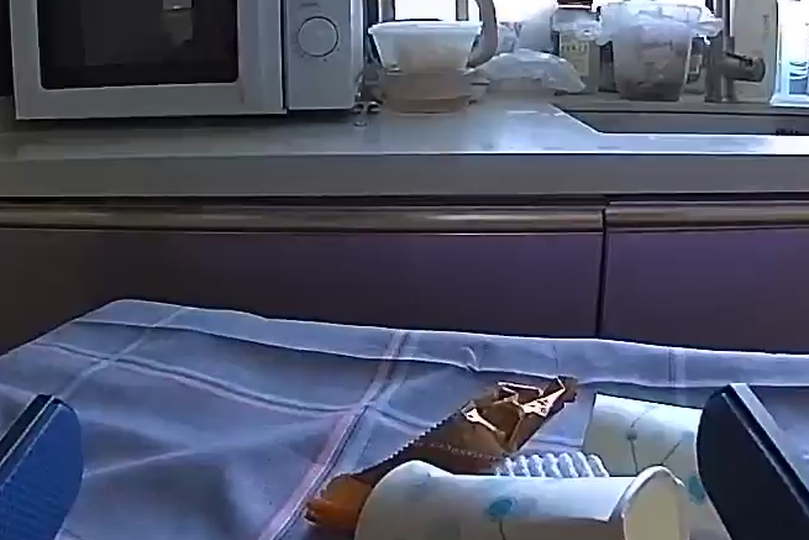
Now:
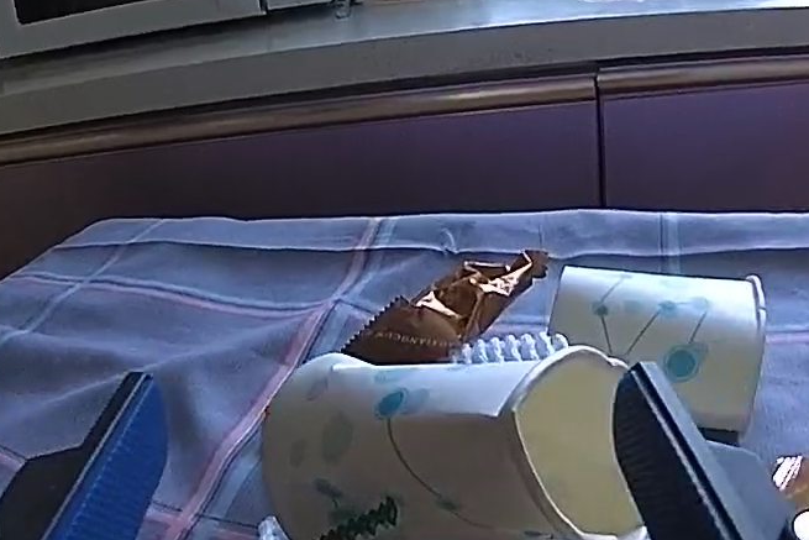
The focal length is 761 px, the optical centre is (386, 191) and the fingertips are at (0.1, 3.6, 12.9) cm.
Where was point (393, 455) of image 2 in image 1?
out of view
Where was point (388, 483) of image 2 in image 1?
out of view
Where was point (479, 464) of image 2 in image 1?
out of view
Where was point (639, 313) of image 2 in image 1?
[664, 440]
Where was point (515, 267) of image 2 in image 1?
[548, 391]
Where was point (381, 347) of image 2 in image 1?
[439, 457]
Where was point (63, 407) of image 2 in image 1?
[99, 481]
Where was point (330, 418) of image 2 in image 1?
[435, 519]
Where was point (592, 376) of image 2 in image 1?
[664, 493]
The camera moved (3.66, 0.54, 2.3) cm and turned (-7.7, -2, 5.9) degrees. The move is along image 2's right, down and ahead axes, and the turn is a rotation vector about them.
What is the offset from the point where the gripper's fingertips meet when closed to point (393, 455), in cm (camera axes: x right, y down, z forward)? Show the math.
Match in image 1: out of view, so can't triangulate
Depth by eye ≈ 14.0 cm
Right of the camera ≈ 0.1 cm
Down from the camera ≈ 5.1 cm
Offset = (right, down, depth) - fingertips = (0.1, 5.1, 14.0) - (0.1, 3.6, 12.9) = (0.0, 1.5, 1.1) cm
Between the fingers? maybe
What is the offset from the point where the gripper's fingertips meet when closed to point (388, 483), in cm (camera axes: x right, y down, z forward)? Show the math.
Match in image 1: out of view, so can't triangulate
Depth by eye ≈ 14.1 cm
Right of the camera ≈ 0.0 cm
Down from the camera ≈ 5.7 cm
Offset = (right, down, depth) - fingertips = (0.0, 5.7, 14.1) - (0.1, 3.6, 12.9) = (-0.1, 2.1, 1.2) cm
Between the fingers? no
